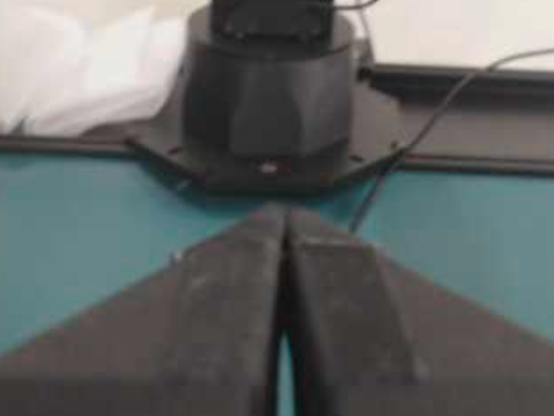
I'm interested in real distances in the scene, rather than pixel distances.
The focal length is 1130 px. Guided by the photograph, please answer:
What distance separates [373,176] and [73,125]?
211 millimetres

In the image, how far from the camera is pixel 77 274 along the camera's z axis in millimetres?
643

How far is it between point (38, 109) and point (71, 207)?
0.346 feet

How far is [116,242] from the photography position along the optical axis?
0.671 meters

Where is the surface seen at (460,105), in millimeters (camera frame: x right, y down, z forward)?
(137, -76, 843)

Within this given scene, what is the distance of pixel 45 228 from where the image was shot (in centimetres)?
68.1

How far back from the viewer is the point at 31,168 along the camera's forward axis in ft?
2.424

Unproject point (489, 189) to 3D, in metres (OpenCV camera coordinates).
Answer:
(0.138, -0.012, 0.742)

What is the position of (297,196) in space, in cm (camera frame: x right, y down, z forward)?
(1.3, -0.7, 70.3)

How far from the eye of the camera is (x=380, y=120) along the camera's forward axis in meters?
0.771

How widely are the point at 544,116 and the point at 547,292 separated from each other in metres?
0.222

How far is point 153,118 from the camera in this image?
772 mm

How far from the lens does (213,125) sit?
71.9cm

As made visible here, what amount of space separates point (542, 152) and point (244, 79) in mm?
231

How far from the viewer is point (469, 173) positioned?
0.759 metres

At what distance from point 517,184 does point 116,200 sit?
0.263 m

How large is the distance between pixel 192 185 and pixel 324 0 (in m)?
0.144

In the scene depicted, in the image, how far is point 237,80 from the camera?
689mm
